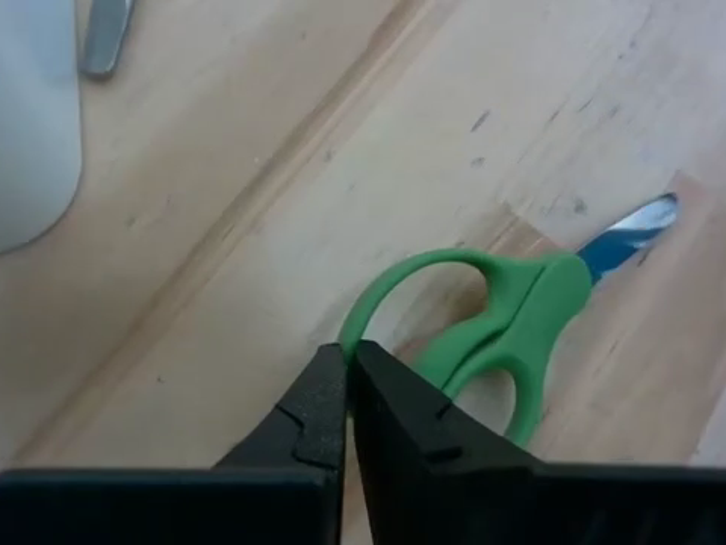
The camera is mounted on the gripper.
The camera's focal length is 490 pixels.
Going by the picture, should the blade seen at 629,236 be shifted left or right to make it more off-centre? -> Right
If the camera panned left, would the blade seen at 629,236's distance from the centre of the view grow? -> Yes
Which border of the frame, right or left, lies nearest the green scissors seen at 539,288? -> Right
To close up the packing gap between the gripper and the green scissors seen at 539,288, which direction should the green scissors seen at 539,288 be pushed, as seen from the camera, left or right? -> Left
